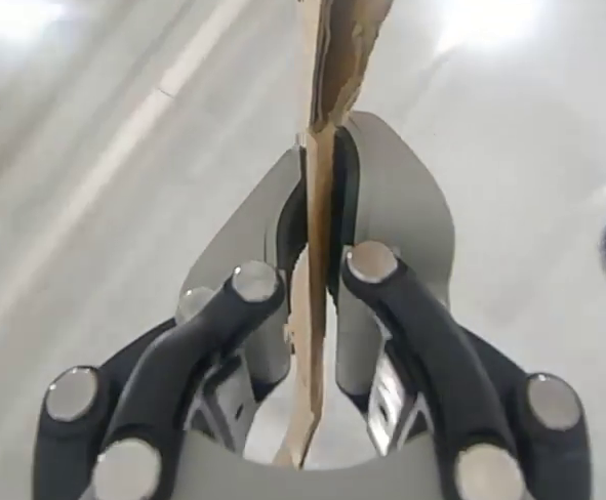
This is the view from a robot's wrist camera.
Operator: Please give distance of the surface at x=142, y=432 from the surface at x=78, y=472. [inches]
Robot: About 0.4 inches.
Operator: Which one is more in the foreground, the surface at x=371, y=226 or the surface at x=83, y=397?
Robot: The surface at x=83, y=397.
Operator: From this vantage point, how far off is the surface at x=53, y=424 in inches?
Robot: About 3.0 inches.
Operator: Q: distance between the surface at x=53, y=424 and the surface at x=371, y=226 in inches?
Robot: About 2.6 inches.
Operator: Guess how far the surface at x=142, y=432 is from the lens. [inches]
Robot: About 2.8 inches.
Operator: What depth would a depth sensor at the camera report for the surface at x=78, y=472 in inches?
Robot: About 2.9 inches.
